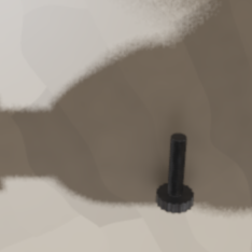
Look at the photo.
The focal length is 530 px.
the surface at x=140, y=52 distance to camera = 12.2 cm.
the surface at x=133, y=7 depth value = 11.7 cm.
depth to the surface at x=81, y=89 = 12.6 cm.
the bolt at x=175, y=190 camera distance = 13.5 cm.
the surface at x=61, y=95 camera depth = 12.6 cm.
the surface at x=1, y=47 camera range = 11.9 cm.
